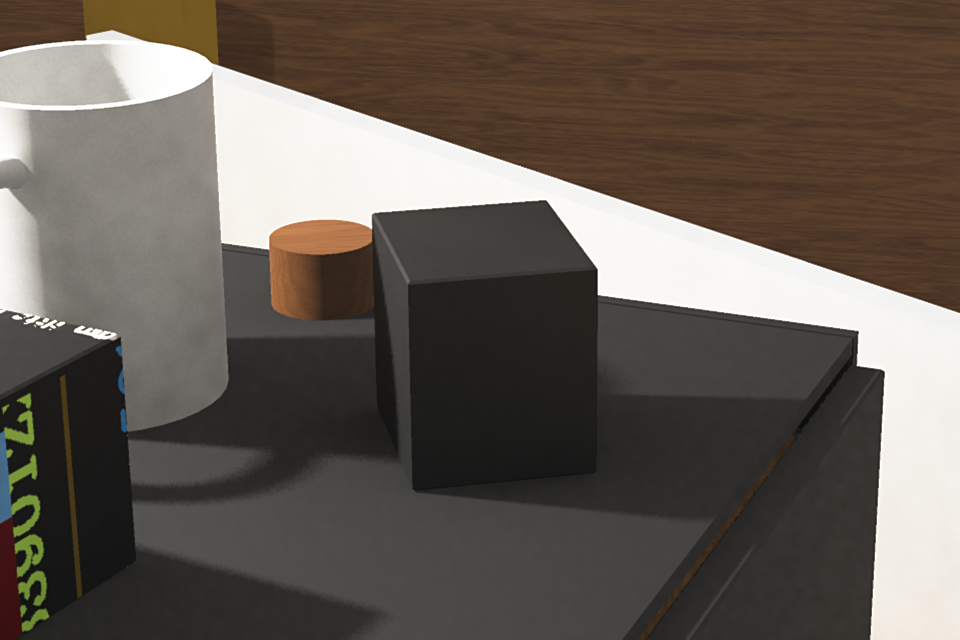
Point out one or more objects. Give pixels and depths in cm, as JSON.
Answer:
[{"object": "cylinder", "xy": [321, 269], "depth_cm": 80.1}]

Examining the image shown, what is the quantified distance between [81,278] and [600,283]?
1.876 ft

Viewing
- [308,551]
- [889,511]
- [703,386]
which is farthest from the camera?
[889,511]

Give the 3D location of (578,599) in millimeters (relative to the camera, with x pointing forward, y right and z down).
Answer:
(620, 25, 72)

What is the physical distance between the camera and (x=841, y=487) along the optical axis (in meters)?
0.748

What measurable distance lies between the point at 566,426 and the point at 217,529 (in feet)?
0.338

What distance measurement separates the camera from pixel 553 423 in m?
0.683

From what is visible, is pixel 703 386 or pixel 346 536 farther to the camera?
pixel 703 386

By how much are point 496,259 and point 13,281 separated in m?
0.146

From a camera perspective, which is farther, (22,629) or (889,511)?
(889,511)

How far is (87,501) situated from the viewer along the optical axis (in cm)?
61.8

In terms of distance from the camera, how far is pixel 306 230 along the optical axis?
82.2cm

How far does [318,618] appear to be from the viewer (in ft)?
2.007

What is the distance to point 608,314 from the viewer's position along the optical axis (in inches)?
31.90

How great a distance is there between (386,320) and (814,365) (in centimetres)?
14.9

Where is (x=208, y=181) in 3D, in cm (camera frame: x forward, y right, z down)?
(72.2, -8.1, -4.2)

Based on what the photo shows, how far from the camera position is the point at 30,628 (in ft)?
1.989

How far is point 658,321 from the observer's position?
80.4 centimetres
